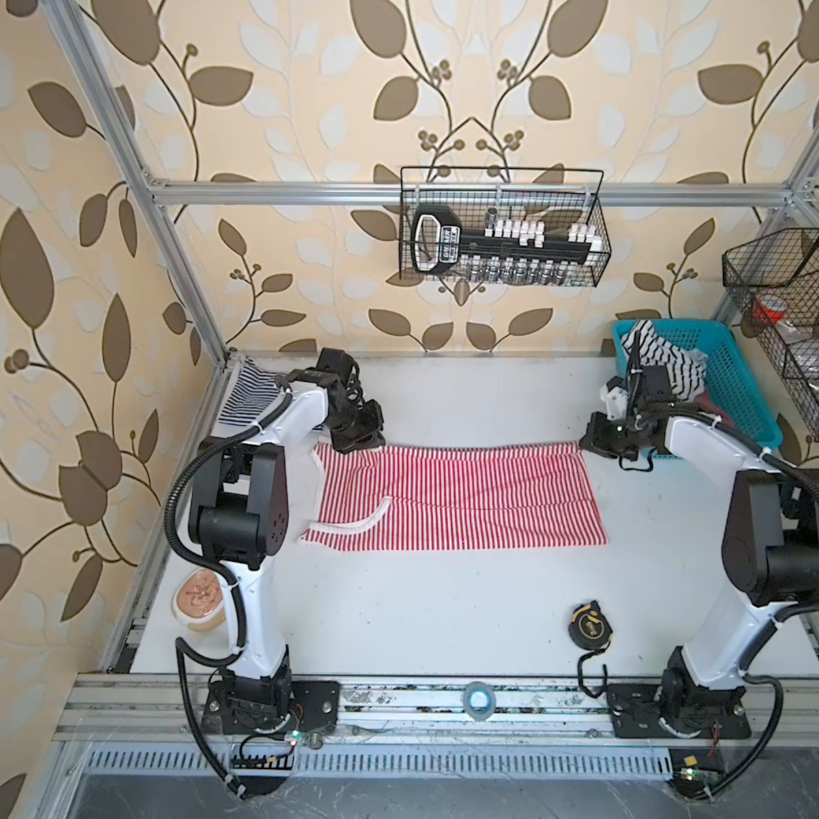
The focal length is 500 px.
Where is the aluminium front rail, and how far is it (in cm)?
(97, 710), 76.5 cm
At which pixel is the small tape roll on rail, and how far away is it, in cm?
(480, 700), 76.6 cm
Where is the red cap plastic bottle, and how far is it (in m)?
(802, 343), 0.715 m
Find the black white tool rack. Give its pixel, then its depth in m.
(500, 250), 0.851 m
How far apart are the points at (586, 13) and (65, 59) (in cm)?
77.9
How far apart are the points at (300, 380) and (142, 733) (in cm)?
56.9
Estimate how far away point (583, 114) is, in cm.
84.8
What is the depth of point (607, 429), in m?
0.865
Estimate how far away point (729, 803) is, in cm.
68.7
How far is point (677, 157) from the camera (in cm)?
89.5
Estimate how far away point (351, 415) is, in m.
0.853
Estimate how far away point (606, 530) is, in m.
0.937
